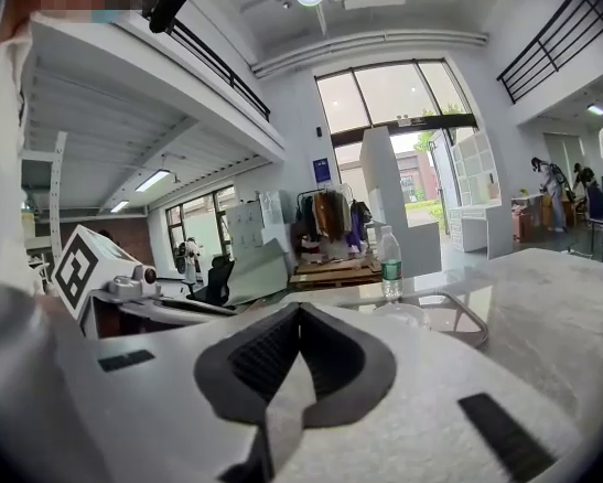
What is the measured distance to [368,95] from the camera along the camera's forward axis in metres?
2.73

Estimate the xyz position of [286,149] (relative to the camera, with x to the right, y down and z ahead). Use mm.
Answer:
(-329, -1941, 3161)

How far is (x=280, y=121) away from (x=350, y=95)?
1727 mm

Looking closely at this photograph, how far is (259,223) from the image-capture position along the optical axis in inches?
123.12

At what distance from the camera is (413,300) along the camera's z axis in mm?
444

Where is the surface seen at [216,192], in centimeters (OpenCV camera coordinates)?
(-233.3, -129.9, 409.5)

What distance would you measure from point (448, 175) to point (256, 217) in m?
4.15

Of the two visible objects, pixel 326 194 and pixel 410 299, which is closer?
pixel 410 299

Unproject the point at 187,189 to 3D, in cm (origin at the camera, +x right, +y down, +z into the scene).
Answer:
(-317.0, -138.0, 391.2)

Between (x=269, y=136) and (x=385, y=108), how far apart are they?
263.7 centimetres

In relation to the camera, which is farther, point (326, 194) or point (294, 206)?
point (294, 206)

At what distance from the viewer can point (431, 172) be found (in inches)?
122.32

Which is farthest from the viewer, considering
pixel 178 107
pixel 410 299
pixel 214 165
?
pixel 214 165

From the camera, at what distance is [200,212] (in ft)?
14.22

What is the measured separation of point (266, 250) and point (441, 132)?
438.8cm

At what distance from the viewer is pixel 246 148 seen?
9.400ft

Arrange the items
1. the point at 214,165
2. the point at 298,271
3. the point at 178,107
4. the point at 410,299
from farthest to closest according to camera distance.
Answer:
the point at 214,165
the point at 298,271
the point at 178,107
the point at 410,299

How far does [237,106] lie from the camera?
1.64 metres

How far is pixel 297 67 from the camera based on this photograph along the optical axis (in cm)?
269.8

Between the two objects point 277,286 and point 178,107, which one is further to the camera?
point 277,286

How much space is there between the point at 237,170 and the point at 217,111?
7.017ft

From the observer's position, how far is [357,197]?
3317 millimetres

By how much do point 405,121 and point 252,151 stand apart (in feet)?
10.88
